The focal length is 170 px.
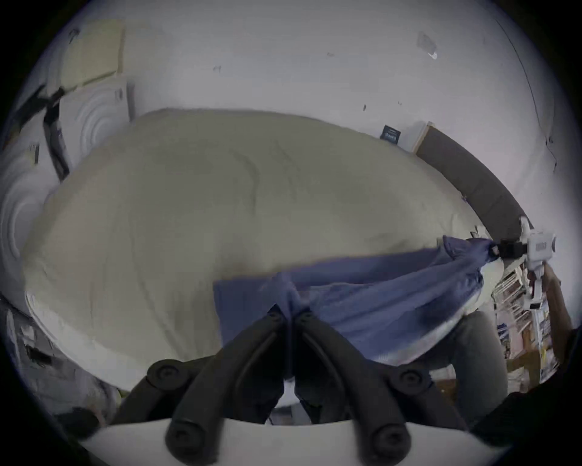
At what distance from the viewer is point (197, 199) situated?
0.260 meters

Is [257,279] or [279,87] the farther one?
[279,87]

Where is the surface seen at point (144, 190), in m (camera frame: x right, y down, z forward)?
(-0.284, -0.082, 0.246)

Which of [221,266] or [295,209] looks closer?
[221,266]

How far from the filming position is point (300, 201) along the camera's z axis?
0.308 meters

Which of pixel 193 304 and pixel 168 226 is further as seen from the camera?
pixel 168 226

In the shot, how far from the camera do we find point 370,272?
0.240 m

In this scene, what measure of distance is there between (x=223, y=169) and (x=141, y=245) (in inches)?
8.67

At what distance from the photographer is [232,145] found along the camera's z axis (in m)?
0.411

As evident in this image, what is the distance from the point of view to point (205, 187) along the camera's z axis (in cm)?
28.1

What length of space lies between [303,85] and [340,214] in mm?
984

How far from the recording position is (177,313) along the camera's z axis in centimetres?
15.4

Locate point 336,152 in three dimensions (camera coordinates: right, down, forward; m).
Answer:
(0.155, -0.278, 0.536)

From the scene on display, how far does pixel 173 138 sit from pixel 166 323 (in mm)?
518

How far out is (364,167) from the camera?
506 millimetres

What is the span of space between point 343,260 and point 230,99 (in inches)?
43.72

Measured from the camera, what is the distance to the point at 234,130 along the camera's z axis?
1.641ft

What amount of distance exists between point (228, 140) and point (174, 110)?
0.739m

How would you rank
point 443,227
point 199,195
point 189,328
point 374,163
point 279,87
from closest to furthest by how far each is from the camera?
point 189,328 < point 199,195 < point 443,227 < point 374,163 < point 279,87

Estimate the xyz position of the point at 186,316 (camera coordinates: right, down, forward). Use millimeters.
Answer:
(-117, 93, 156)

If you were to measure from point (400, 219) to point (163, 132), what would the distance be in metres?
0.788

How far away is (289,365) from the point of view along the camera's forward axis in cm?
8.3

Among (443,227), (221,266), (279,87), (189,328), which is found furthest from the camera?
(279,87)
